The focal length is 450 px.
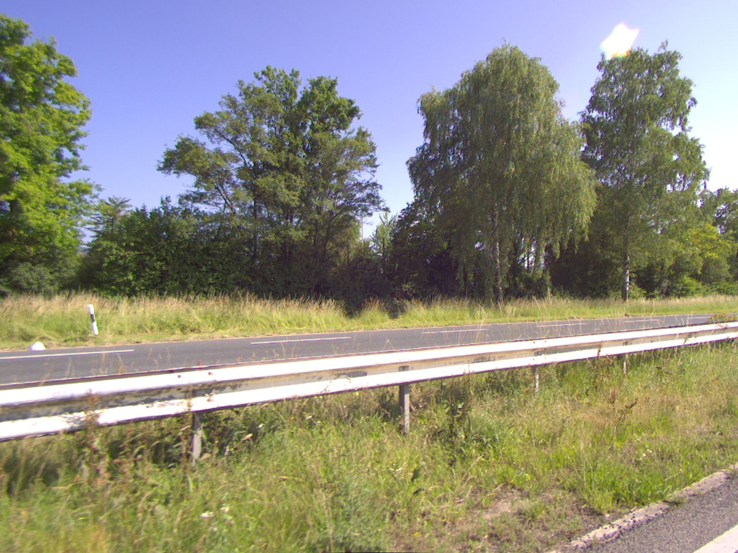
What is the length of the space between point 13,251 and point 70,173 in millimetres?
4370

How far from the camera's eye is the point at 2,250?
2351 centimetres

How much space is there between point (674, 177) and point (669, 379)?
117 feet

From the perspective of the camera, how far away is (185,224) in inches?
909

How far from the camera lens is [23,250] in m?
22.0

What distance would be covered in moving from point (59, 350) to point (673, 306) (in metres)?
38.1

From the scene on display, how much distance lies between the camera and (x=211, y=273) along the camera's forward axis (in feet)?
81.6

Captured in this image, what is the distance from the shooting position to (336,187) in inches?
1099

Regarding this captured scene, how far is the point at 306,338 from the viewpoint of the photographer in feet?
52.4

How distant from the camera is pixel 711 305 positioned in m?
35.9

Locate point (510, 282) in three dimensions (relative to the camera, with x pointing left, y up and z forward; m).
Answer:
(-12.08, -0.48, 38.47)

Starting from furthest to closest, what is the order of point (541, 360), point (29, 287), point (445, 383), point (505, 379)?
point (29, 287) → point (541, 360) → point (505, 379) → point (445, 383)

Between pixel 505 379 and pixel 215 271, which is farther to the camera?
pixel 215 271

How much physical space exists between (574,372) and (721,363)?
3.06 m

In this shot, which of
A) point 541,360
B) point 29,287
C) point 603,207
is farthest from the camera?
point 603,207

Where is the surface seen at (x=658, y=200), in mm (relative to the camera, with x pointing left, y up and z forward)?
(-19332, 4886, 29847)

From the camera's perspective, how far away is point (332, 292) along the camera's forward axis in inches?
1131

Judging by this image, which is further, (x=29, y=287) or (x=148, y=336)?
(x=29, y=287)

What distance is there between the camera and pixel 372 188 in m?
27.2

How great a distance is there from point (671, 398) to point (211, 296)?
74.8ft

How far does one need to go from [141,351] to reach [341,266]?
1676 cm

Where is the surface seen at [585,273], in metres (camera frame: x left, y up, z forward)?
(-20.92, 0.21, 43.36)

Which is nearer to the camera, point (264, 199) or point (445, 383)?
point (445, 383)
